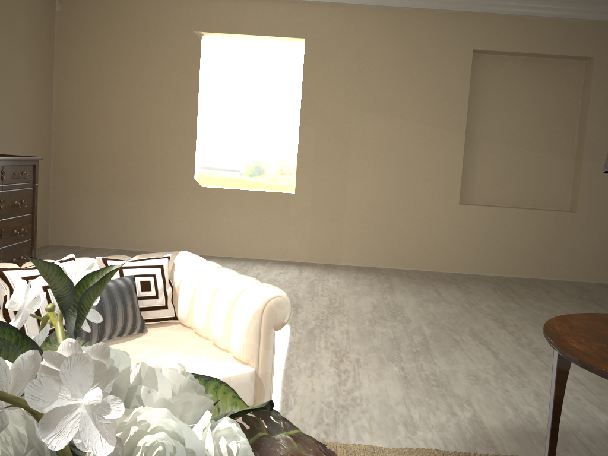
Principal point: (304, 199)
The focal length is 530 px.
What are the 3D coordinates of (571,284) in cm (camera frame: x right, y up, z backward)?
(228, -72, -448)

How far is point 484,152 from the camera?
4.71 m

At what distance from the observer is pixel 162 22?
4.53 m

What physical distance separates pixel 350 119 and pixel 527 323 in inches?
86.6

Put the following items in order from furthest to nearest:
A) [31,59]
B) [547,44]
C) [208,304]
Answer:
1. [547,44]
2. [31,59]
3. [208,304]

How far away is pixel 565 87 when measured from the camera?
183 inches

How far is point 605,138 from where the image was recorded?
4540 mm

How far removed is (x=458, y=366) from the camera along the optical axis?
2.46 meters

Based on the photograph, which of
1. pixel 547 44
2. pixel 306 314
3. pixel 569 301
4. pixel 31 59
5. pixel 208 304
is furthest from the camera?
pixel 547 44

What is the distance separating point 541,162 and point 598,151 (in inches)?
17.8

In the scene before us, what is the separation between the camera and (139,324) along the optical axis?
1587mm

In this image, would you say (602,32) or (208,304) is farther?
(602,32)

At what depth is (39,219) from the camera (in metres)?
4.51

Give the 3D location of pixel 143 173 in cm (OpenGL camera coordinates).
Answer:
(-142, 24, -463)

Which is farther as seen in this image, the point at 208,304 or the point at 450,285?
the point at 450,285

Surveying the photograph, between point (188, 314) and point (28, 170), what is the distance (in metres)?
2.33

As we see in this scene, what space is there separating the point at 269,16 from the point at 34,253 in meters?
2.64

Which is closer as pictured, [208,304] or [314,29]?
[208,304]

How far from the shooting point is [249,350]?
4.74ft

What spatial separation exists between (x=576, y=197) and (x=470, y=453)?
357 cm

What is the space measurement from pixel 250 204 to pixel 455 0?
2.47m

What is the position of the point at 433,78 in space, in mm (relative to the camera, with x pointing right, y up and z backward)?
(1117, 1048, -4525)

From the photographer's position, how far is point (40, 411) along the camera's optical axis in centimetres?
33
